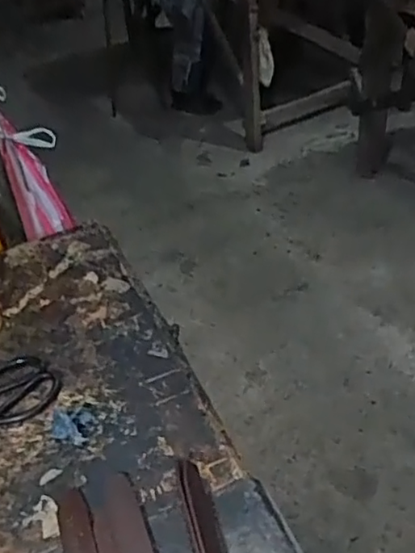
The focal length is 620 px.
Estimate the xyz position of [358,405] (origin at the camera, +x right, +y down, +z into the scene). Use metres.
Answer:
(0.439, 0.382, 1.759)

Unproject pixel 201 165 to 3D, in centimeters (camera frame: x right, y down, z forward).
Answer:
(-2.8, -48.0, 293.8)

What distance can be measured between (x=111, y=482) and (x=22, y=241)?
542 mm

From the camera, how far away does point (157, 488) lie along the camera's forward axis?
0.65 m

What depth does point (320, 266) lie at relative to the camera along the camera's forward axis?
7.629ft

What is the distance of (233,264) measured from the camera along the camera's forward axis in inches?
90.51

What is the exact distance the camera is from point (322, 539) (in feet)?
4.61

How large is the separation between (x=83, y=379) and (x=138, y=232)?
1.75 meters

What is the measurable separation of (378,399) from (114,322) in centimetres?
112.3

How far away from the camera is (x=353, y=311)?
6.962ft

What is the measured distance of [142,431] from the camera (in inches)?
28.23

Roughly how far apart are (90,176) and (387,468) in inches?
61.46

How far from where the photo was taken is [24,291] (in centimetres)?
96.0

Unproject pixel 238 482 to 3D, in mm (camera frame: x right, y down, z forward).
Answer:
(34, 224, 641)

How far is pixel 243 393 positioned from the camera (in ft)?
6.03

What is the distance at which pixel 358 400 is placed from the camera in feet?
5.82
